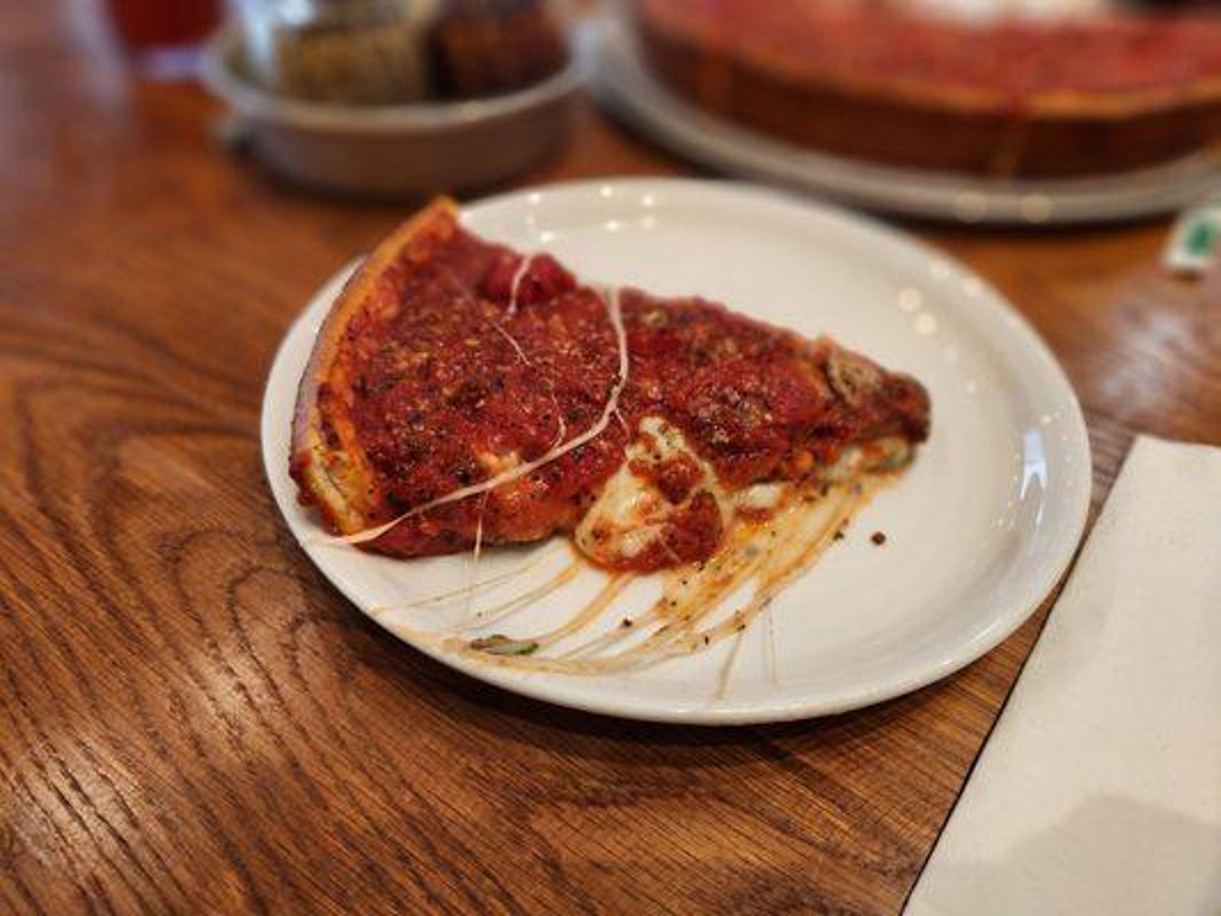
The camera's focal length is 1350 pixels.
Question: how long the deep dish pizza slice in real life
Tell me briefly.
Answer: Around 17.2 cm long.

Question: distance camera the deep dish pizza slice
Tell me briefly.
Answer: Somewhere near 36.7 cm.

